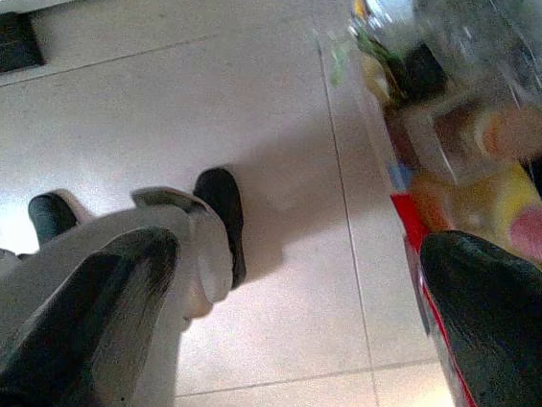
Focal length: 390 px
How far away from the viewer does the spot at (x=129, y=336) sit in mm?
Roughly 74 millimeters.
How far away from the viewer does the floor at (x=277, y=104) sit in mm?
Roughly 595 millimeters.
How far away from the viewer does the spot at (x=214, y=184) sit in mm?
Roughly 609 millimeters.
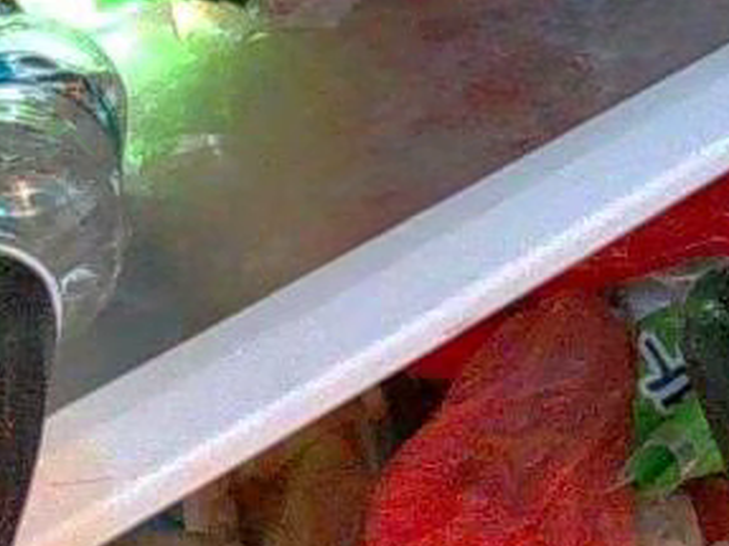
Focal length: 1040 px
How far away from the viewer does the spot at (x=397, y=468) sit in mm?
Roughly 310 millimeters.
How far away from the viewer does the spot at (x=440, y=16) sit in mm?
Roughly 343 millimeters.
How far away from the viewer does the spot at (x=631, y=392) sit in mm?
Roughly 315 millimeters.
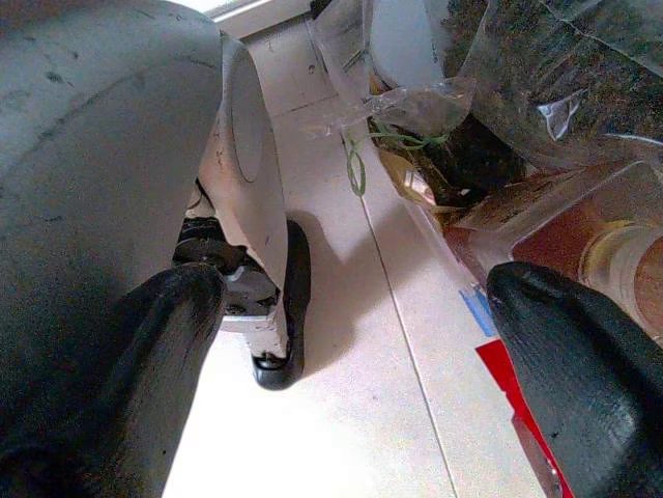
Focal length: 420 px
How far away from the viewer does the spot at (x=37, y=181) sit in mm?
Roughly 75 millimeters.
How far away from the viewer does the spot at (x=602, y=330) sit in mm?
Roughly 68 millimeters.
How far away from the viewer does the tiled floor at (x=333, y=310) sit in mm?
Roughly 583 millimeters.
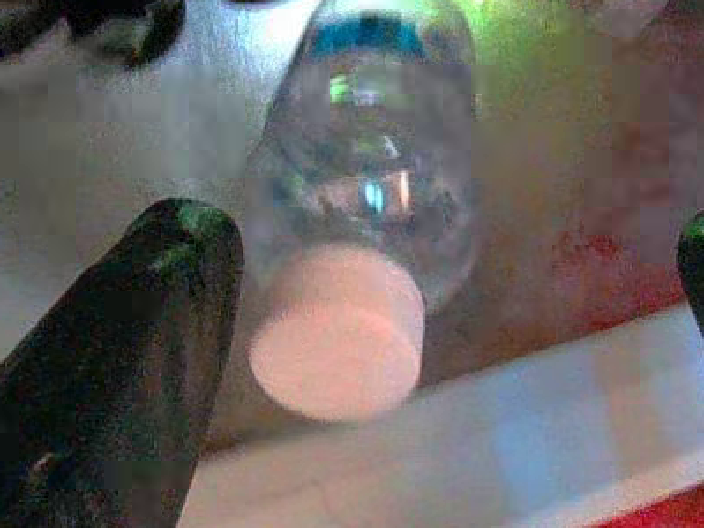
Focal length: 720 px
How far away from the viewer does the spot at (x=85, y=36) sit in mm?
Roughly 266 millimeters.
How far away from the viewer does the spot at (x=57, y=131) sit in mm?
Roughly 262 millimeters.
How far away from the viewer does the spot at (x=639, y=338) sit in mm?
Roughly 148 millimeters.
